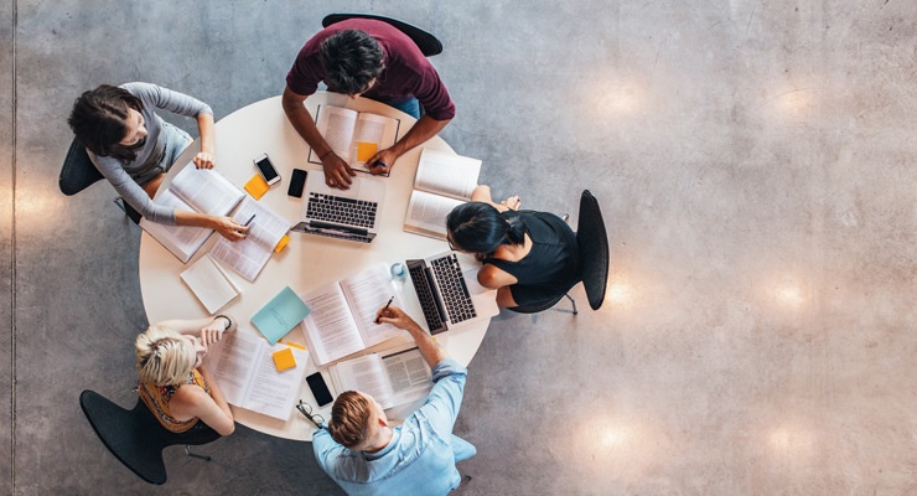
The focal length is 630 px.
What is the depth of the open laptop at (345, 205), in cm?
250.0
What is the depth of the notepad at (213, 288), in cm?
245.3
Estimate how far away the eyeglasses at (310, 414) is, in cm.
242.4
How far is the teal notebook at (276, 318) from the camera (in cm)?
243.6
